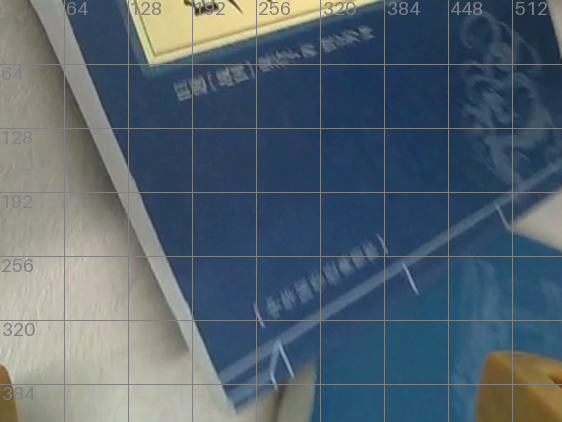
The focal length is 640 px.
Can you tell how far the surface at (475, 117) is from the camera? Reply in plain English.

The picture puts the surface at (475, 117) at a depth of 217 millimeters.

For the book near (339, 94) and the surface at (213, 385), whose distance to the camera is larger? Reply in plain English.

For the book near (339, 94) versus the surface at (213, 385), the deeper object is the book near (339, 94).

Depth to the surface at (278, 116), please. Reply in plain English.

The camera depth at the surface at (278, 116) is 173 millimeters.

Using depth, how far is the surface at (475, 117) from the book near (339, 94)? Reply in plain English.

The estimated distance from the book near (339, 94) to the surface at (475, 117) is 57 millimeters.

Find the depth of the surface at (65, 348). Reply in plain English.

The camera is separated from the surface at (65, 348) by 161 millimeters.

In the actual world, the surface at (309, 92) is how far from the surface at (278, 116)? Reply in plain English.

The real-world distance between the surface at (309, 92) and the surface at (278, 116) is approximately 13 millimeters.

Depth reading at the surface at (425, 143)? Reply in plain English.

The range from the camera to the surface at (425, 143) is 204 millimeters.

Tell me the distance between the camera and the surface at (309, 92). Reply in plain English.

The z-distance from the camera to the surface at (309, 92) is 180 millimeters.

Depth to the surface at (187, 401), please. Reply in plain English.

The surface at (187, 401) lies at roughly 176 millimeters from the camera.

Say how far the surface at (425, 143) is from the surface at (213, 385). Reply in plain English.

The straight-line distance between the surface at (425, 143) and the surface at (213, 385) is 100 millimeters.

